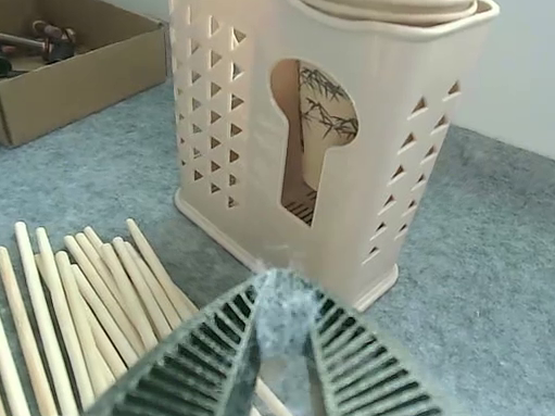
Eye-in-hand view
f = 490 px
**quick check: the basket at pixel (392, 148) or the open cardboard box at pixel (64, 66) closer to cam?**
basket

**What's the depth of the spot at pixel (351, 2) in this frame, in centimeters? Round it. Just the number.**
16

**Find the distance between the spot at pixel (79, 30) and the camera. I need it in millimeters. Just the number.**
470

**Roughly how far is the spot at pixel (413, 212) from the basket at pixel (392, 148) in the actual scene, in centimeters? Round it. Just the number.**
7

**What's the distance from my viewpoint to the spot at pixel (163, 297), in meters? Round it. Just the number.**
0.25

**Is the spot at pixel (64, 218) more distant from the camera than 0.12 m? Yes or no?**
Yes

